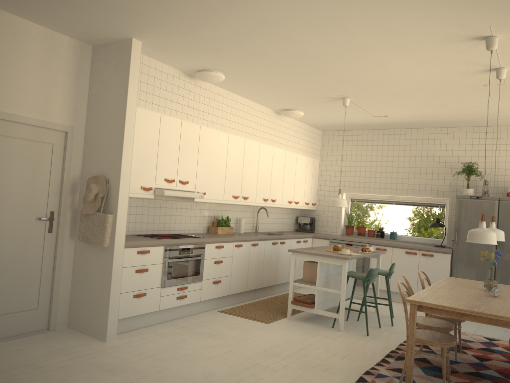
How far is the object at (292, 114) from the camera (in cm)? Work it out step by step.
Endpoints: (281, 112), (303, 115)
Actual size ~ 35.2 cm
Apparent size = sqrt((303 - 281)**2 + (115 - 112)**2) = 22 px
Focal length ~ 440 px
Distance = focal length * actual size / apparent size = 440 * 35.2 / 22 = 704.0 cm
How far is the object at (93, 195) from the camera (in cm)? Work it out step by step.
Endpoints: (99, 175), (90, 214)
Actual size ~ 38.6 cm
Apparent size = sqrt((99 - 90)**2 + (214 - 175)**2) = 40 px
Distance = focal length * actual size / apparent size = 440 * 38.6 / 40 = 424.6 cm
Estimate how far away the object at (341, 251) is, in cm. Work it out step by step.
Endpoints: (326, 250), (352, 251)
Actual size ~ 33.7 cm
Apparent size = sqrt((352 - 326)**2 + (251 - 250)**2) = 26 px
Distance = focal length * actual size / apparent size = 440 * 33.7 / 26 = 570.3 cm
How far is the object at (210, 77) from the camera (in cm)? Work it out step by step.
Endpoints: (195, 74), (224, 78)
Actual size ~ 35.2 cm
Apparent size = sqrt((224 - 195)**2 + (78 - 74)**2) = 29 px
Distance = focal length * actual size / apparent size = 440 * 35.2 / 29 = 534.1 cm
